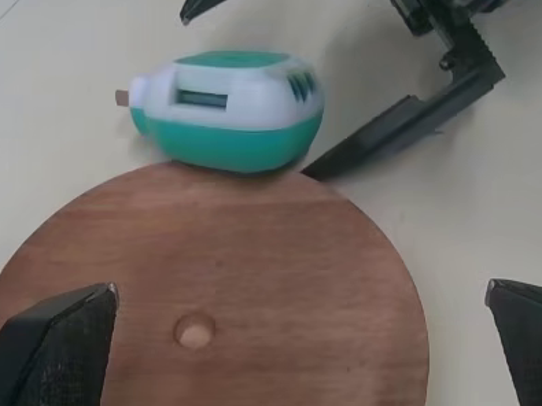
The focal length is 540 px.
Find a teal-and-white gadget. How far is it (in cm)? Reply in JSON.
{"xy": [225, 110], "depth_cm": 18.5}
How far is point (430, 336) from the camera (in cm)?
17.9
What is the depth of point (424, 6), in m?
0.191
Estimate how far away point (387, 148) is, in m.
0.204
